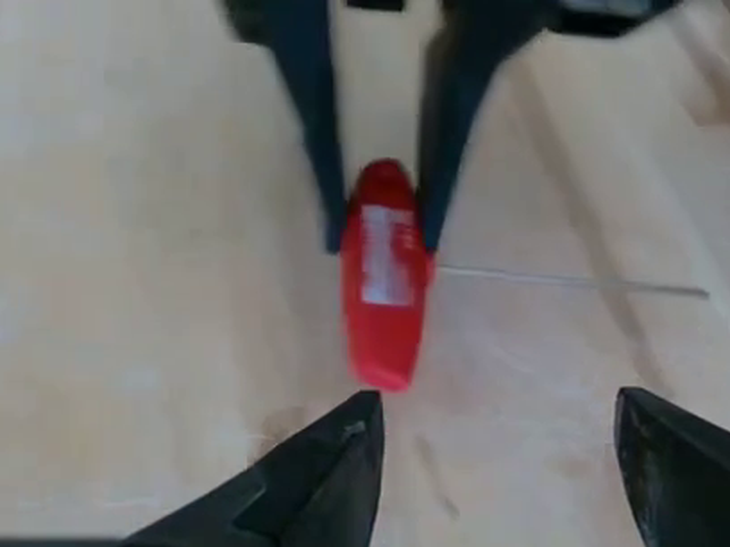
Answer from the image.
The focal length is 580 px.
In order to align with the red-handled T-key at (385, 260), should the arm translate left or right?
Left.

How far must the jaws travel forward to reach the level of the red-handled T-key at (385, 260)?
2.7in.

